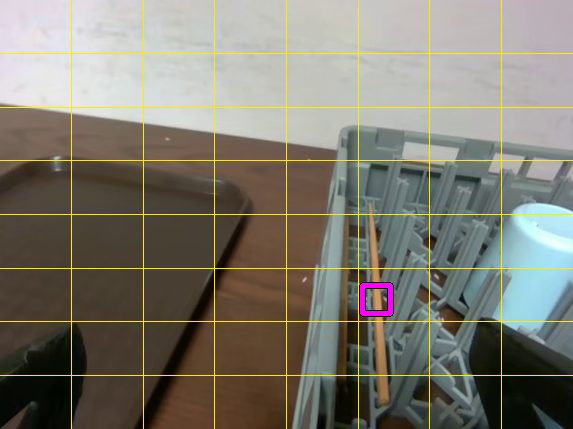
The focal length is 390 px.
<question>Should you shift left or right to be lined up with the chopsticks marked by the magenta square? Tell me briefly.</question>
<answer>Right, as far as I can tell.</answer>
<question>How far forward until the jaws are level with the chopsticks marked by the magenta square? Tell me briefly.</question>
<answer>Still 18.8 centimetres.</answer>
